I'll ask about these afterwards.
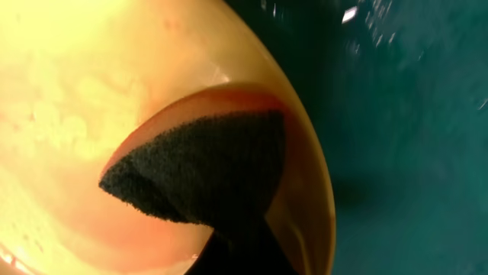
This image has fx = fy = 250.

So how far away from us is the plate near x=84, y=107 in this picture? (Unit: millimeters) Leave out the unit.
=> 96
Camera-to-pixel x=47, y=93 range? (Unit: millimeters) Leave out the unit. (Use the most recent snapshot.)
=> 96
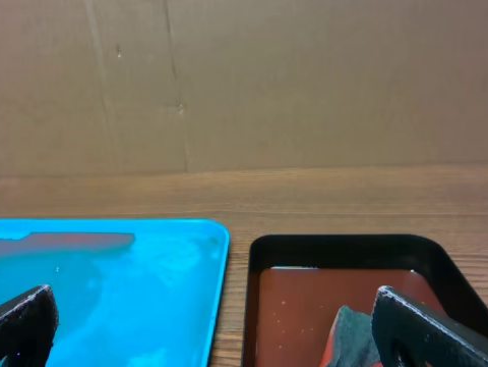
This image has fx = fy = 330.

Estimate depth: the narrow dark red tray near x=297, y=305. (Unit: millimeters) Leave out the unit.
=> 327
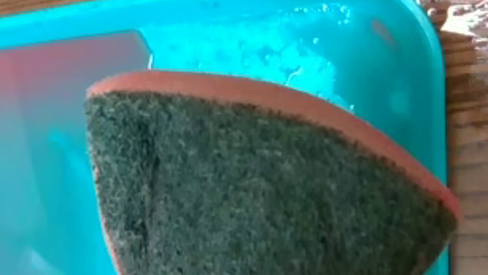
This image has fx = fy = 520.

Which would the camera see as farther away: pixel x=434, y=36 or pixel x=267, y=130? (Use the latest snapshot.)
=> pixel x=434, y=36
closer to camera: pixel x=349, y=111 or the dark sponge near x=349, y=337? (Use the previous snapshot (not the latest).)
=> dark sponge near x=349, y=337
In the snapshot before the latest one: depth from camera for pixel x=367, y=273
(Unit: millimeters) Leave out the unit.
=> 364
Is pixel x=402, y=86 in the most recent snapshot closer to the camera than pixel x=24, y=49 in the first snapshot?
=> no
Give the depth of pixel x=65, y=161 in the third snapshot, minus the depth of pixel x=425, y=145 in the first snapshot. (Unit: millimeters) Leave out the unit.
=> 205
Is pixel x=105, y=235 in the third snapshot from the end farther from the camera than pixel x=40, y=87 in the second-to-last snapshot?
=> no
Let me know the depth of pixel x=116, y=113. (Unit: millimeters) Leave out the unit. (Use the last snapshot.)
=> 76
